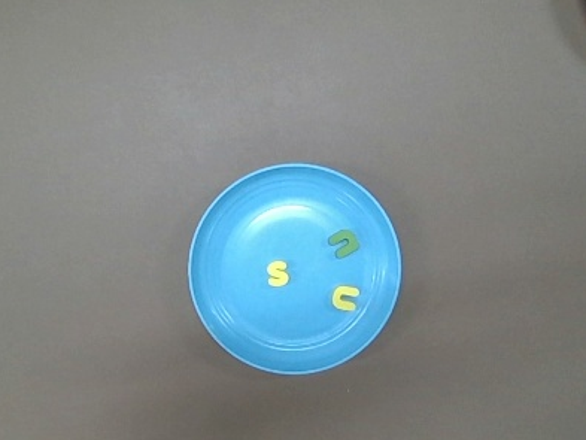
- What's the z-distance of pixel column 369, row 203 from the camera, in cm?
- 53.9 cm
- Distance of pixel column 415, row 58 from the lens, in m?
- 0.558 m
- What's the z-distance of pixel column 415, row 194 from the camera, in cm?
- 56.3 cm
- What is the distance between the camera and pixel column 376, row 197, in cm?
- 56.1 cm
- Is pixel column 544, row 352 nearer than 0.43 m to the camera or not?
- No
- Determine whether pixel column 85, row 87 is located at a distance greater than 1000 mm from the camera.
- No
